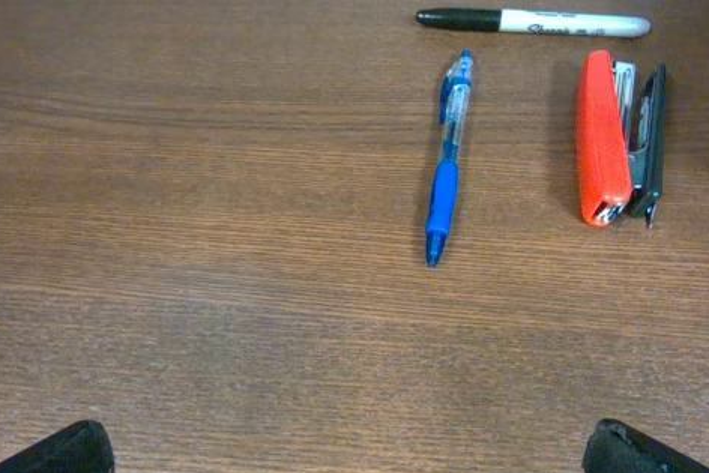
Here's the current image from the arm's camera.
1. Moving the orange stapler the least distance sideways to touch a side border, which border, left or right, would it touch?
right
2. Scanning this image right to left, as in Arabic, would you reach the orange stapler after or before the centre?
before
